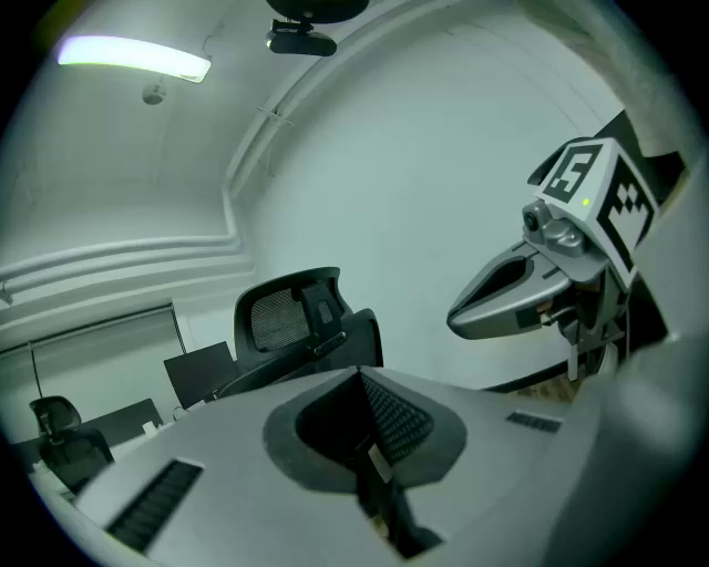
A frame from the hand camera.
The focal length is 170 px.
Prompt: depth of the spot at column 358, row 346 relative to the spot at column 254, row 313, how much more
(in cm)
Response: approximately 15.9cm

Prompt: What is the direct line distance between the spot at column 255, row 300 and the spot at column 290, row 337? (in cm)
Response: approximately 11.0cm

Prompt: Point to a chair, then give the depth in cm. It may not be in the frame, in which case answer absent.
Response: column 298, row 322, 35.0cm

